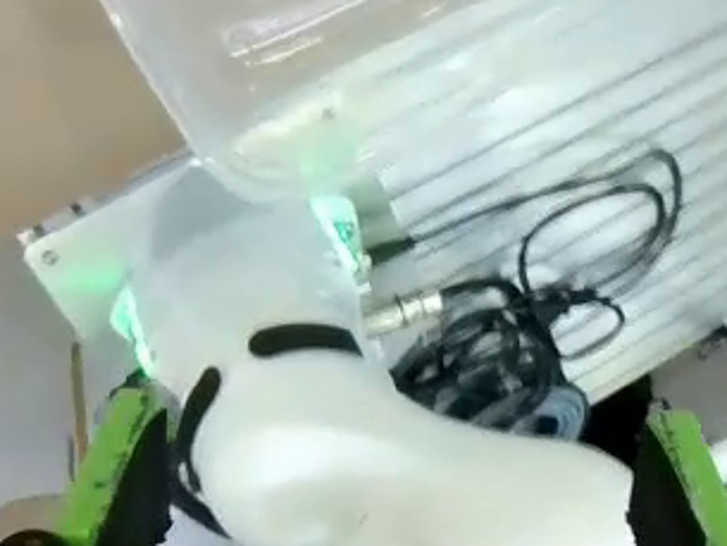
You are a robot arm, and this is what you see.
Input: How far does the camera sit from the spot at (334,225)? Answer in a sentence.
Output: In this image, the depth of the spot at (334,225) is roughly 23.1 inches.
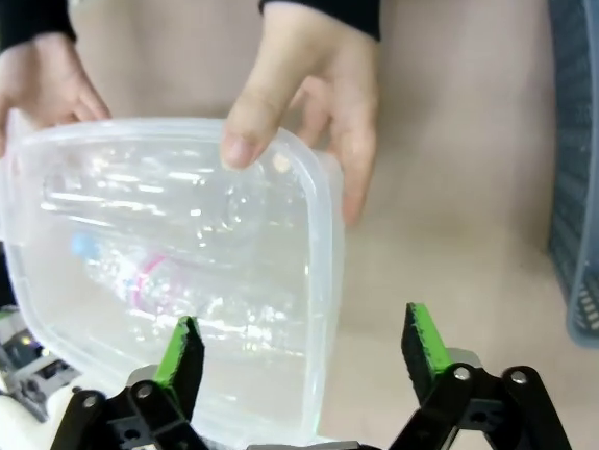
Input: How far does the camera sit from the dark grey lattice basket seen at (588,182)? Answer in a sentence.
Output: In this image, the depth of the dark grey lattice basket seen at (588,182) is roughly 6.9 inches.
